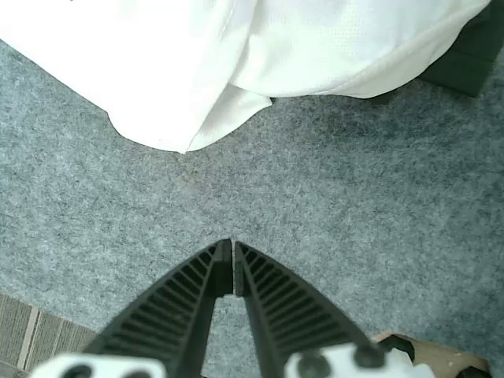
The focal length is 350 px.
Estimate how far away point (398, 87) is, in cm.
18.9
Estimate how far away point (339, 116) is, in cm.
19.6
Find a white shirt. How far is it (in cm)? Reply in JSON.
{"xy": [235, 63], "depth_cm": 14.3}
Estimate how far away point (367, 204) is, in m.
0.207
